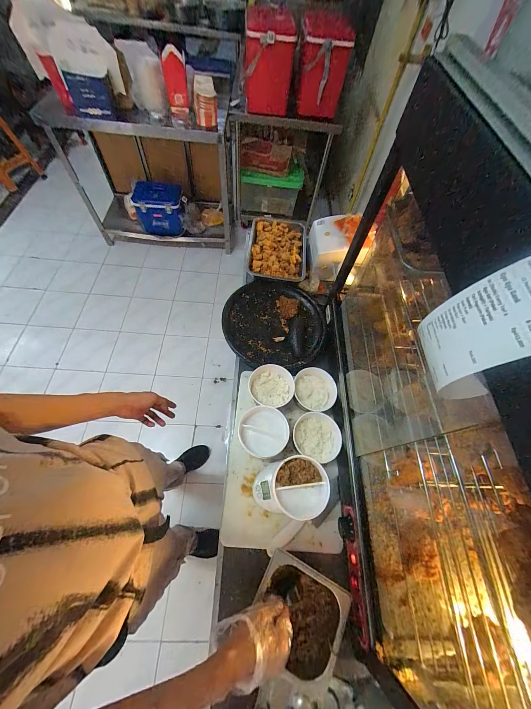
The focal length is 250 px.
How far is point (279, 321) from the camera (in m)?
0.822
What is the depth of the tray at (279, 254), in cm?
94.7
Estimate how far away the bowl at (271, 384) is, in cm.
73.2
